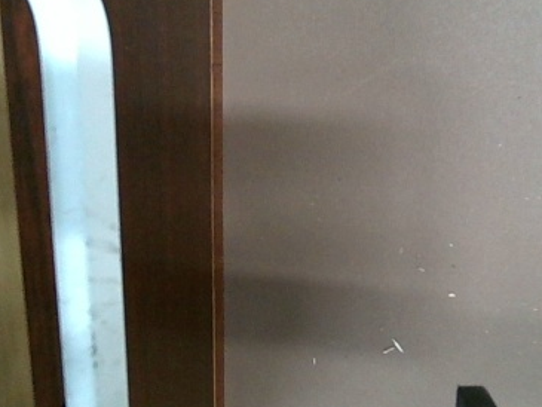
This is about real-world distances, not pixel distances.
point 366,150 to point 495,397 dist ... 126 millimeters
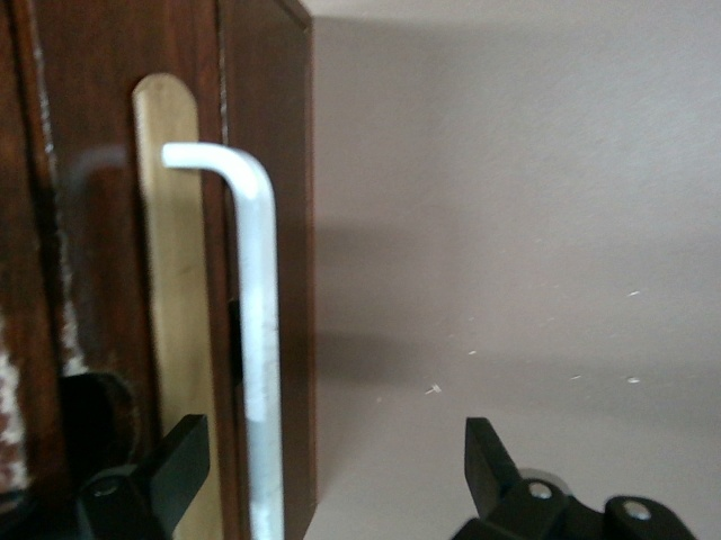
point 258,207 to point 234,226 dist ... 49 millimeters
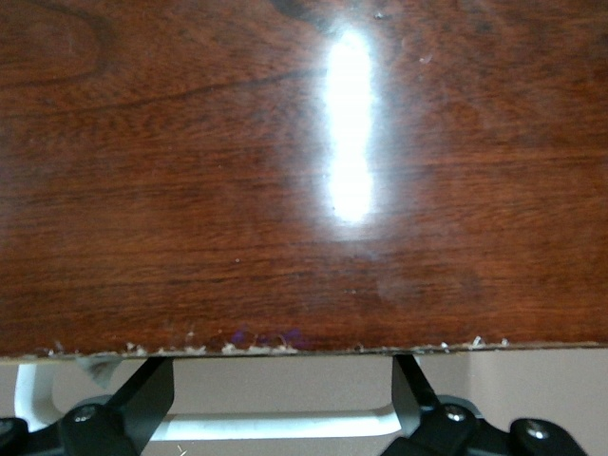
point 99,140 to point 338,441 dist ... 275 millimeters
